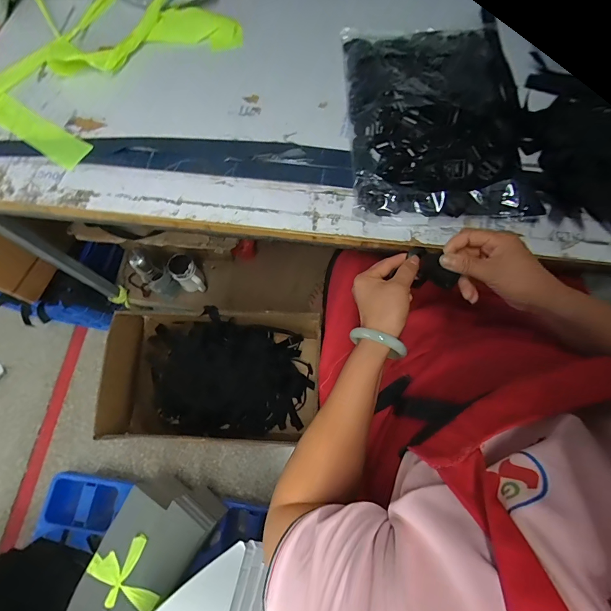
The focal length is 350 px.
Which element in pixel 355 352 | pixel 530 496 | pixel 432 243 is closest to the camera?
pixel 530 496

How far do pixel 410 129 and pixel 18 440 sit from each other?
1.456m

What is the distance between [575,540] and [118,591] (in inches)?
36.32

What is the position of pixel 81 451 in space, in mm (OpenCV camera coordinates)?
(-719, 469, 1110)

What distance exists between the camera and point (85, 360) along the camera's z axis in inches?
47.69

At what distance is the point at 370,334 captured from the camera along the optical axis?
39.2 cm

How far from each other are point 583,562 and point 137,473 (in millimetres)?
1229

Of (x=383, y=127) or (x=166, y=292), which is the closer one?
(x=383, y=127)

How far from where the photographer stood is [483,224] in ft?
1.785

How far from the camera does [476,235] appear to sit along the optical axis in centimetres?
39.5

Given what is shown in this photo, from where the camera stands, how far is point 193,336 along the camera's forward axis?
1.064m

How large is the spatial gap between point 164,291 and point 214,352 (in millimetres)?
243

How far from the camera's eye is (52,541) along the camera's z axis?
0.920 m

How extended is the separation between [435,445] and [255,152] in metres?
0.515

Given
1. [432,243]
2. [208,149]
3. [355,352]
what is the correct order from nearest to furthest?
[355,352]
[432,243]
[208,149]

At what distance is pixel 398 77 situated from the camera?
588mm

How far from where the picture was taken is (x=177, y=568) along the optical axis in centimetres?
75.3

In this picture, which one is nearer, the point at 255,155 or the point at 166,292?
the point at 255,155

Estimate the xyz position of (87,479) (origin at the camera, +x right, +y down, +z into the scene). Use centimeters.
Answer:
(-62.8, 50.0, 99.4)

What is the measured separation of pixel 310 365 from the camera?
46.43 inches

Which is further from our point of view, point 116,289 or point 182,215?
point 116,289

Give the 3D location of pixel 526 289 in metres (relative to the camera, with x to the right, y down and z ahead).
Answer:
(0.241, -0.018, 0.377)

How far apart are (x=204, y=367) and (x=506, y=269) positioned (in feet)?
3.032
